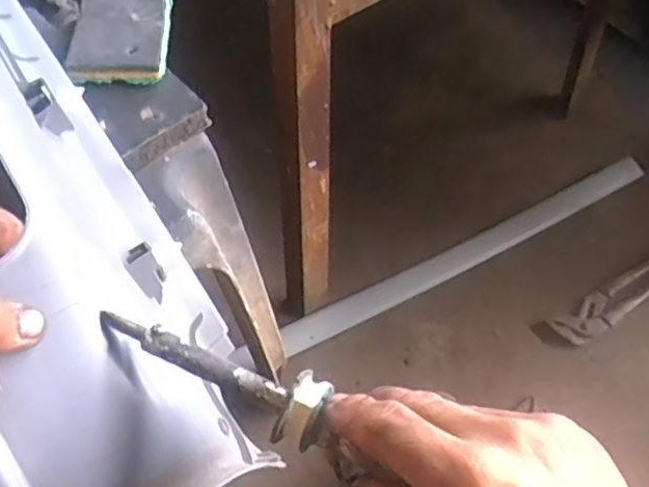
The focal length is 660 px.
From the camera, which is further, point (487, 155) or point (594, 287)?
point (487, 155)

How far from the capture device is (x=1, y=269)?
0.993 feet

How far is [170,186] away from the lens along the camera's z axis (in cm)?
46.0

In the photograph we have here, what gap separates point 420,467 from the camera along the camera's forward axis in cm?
23.5

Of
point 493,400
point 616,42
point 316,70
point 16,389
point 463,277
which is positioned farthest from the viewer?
point 616,42

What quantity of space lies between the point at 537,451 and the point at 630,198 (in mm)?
809

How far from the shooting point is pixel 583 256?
2.944 ft

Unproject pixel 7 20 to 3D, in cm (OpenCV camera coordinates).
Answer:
(-22.6, -15.9, 45.8)

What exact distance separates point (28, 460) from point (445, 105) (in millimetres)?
807

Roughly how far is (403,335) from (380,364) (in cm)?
4.9

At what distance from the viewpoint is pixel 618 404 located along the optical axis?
782mm

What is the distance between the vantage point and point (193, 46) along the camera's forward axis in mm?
1629

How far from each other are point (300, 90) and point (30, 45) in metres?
0.224

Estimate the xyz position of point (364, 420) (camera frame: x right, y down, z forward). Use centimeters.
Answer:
(1.5, 6.7, 25.6)

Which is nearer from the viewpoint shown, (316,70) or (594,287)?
(316,70)

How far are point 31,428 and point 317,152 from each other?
414mm

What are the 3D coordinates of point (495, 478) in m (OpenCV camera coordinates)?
(0.056, 0.076, 0.221)

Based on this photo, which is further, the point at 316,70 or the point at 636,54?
the point at 636,54

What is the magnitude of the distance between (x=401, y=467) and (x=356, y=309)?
2.027 feet

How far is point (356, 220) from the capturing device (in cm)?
91.3

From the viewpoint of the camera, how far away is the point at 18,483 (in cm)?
29.1

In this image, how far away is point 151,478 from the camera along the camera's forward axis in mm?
324

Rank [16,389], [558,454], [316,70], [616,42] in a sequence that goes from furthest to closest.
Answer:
[616,42], [316,70], [16,389], [558,454]
